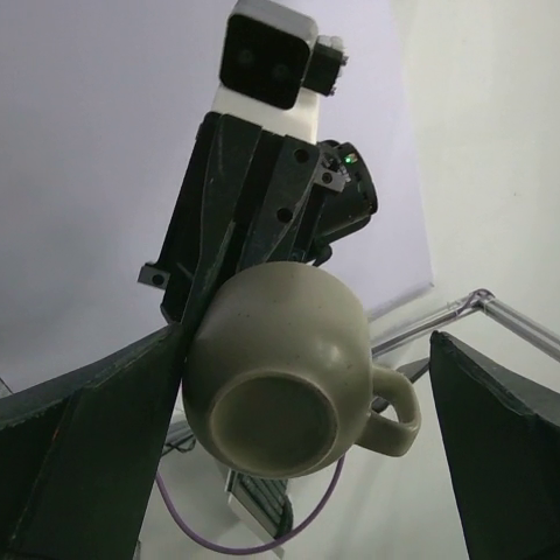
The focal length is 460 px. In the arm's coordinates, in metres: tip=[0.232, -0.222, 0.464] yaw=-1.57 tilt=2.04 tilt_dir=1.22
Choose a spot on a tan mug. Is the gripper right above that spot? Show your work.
Tan mug: at (282, 379)
Spot straight below the gripper: (305, 337)
Error right in the picture ≈ 0.013 m, ignoring height (the point only appears left of the landing spot because of the viewpoint)
Error up in the picture ≈ -0.021 m
Picture right, in the arm's axes = (cos(yaw), sin(yaw)) = (cos(-1.57), sin(-1.57)) = (0.001, -1.000)
Picture up, in the arm's axes = (-sin(yaw), cos(yaw)) = (1.000, 0.001)
Move = error right × picture right + error up × picture up = 0.013 × (0.001, -1.000) + (-0.021) × (1.000, 0.001) = (-0.021, -0.013) m
Target = tip + move = (0.232, -0.222) + (-0.021, -0.013) = (0.211, -0.235) m
Length of the move = √((-0.021)² + (-0.013)²) = 0.025 m
Lined up (within 0.02 m)? 0.025 ≥ 0.02, so no
